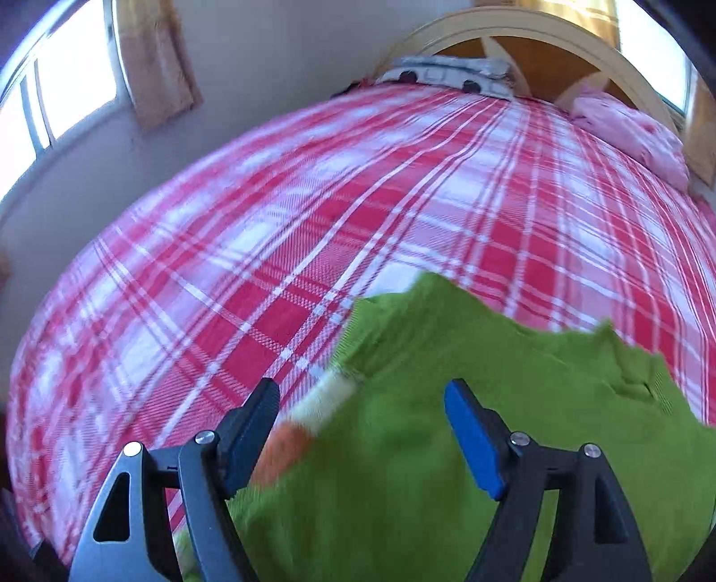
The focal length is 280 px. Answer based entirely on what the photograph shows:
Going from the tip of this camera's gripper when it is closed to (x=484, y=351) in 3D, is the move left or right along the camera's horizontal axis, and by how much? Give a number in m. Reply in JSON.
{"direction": "right", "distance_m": 0.069}

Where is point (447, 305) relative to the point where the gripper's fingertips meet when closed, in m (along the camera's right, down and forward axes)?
(0.049, -0.039, 0.027)

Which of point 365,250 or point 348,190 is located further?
point 348,190

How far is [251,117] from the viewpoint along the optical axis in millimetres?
1080

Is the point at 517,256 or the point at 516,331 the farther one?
the point at 517,256

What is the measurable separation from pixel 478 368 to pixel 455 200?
0.183 metres

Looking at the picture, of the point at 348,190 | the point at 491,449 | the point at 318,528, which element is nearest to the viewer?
the point at 491,449

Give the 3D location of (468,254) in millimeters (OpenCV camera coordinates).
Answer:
(86, -44, 207)

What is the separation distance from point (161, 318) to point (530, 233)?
1.152ft

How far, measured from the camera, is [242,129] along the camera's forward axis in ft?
3.579

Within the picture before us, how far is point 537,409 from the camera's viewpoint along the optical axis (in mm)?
124

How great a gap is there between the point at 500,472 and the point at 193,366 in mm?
197

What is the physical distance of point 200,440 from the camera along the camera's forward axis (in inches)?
2.57

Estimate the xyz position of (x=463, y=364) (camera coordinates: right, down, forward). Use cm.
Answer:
(5.6, 3.0, 14.2)

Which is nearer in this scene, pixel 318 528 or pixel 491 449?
pixel 491 449

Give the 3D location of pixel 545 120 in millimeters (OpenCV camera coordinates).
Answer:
(570, -588, 557)

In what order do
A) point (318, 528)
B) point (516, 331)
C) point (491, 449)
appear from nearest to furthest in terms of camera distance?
1. point (491, 449)
2. point (318, 528)
3. point (516, 331)

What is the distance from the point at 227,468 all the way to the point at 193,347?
15.3cm

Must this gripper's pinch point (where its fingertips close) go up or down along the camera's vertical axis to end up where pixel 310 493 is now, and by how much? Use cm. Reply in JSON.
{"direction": "down", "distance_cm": 5.2}

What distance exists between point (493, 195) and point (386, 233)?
14.1cm

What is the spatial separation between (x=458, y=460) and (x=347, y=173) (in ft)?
1.031

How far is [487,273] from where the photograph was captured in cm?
19.4

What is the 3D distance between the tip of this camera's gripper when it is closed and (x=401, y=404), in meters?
0.022

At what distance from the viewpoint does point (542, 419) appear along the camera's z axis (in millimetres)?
120

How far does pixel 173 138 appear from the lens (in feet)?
2.836

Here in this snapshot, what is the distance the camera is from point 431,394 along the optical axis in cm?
13.5

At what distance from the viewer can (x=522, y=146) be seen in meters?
0.374
